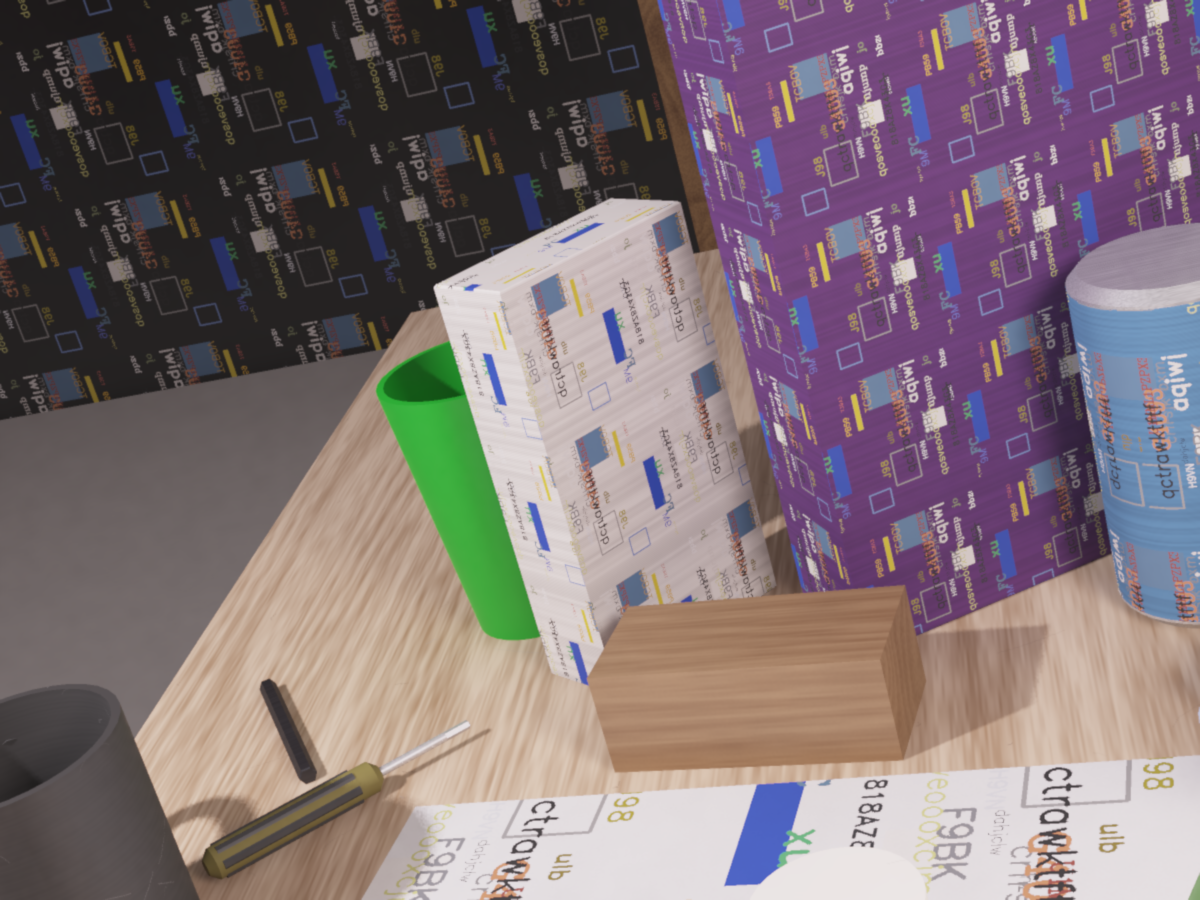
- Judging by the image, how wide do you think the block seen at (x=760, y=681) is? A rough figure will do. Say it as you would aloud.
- Two inches.
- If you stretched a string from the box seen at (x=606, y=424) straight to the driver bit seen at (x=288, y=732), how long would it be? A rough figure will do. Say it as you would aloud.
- Seven inches.
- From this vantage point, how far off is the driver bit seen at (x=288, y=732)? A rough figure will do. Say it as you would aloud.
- Twenty-eight inches.
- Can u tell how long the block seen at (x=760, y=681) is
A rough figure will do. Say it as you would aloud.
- Four inches.
